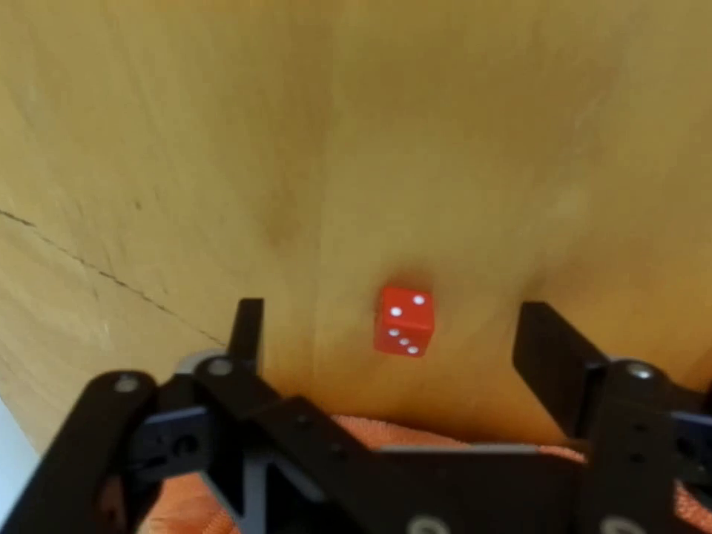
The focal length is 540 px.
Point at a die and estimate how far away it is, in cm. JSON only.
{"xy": [403, 322], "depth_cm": 16.6}
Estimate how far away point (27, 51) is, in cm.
13.0
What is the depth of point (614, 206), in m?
0.14
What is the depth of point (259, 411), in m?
0.10
